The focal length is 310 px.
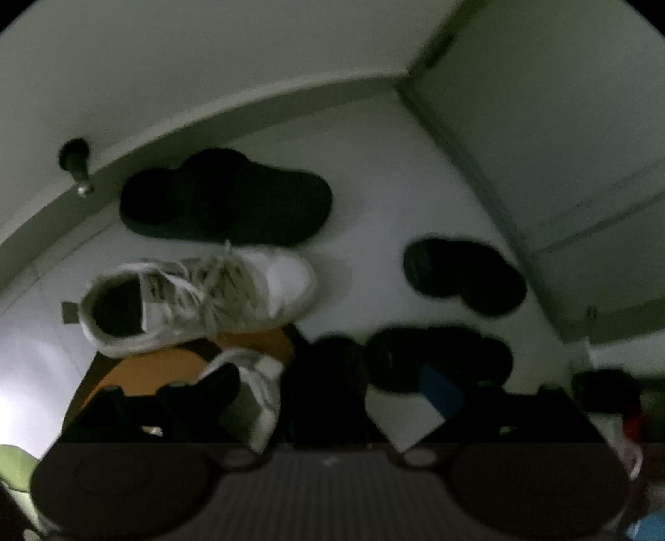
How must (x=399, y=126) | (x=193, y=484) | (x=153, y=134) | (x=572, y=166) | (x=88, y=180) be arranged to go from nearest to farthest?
(x=193, y=484) → (x=88, y=180) → (x=153, y=134) → (x=572, y=166) → (x=399, y=126)

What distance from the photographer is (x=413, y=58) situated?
19.42 inches

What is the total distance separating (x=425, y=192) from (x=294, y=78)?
0.31 meters

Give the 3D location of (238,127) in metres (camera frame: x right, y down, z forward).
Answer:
(-0.141, -0.243, 0.398)

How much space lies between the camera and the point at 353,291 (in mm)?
427

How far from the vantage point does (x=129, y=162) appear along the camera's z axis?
298mm

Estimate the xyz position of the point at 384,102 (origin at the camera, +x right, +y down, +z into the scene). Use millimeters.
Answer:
(108, -408, 572)

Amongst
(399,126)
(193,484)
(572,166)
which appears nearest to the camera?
(193,484)

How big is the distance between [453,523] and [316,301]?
368 millimetres

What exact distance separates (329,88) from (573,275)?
1.948 feet

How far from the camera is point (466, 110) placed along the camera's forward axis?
50.2cm

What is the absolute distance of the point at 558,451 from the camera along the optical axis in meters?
0.05

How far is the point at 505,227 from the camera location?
22.92 inches

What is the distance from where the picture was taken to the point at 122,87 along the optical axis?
0.21 m

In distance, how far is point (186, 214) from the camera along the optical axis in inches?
12.49

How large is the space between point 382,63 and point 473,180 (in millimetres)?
306

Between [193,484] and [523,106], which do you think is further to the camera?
[523,106]

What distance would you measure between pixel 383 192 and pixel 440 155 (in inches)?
8.31

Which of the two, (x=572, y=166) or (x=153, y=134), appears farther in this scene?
(x=572, y=166)

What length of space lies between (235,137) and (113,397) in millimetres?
441

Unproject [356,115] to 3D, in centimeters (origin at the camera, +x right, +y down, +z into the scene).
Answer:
(4.3, -33.9, 52.7)

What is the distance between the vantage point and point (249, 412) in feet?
0.85

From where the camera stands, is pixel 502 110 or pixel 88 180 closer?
pixel 88 180
